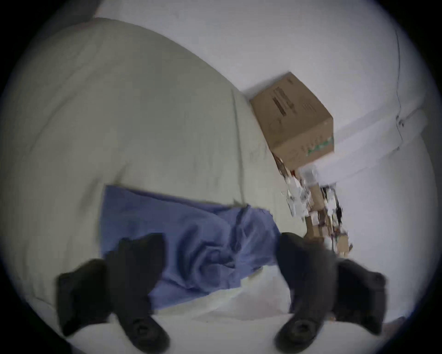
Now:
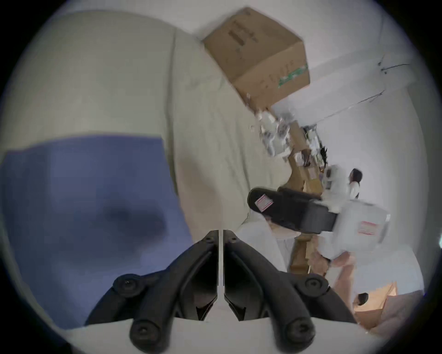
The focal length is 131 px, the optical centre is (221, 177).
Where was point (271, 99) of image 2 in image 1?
[299, 163]
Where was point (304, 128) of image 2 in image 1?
[324, 188]
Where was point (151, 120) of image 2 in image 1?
[233, 191]
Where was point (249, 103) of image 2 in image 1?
[281, 167]
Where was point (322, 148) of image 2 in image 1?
[338, 208]
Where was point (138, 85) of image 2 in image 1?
[224, 159]
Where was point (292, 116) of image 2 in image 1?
[315, 178]
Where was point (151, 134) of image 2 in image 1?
[233, 202]
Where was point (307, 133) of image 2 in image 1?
[326, 193]
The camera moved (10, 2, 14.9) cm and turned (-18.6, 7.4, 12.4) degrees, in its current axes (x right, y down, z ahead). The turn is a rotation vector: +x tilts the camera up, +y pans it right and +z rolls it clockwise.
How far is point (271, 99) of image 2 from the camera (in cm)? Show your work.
Match in image 1: (299, 163)
Lens distortion: too large to triangulate
Depth by eye ~ 88.5 cm
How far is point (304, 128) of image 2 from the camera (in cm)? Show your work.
Match in image 1: (324, 188)
Lens distortion: too large to triangulate
Depth by eye ~ 213.7 cm
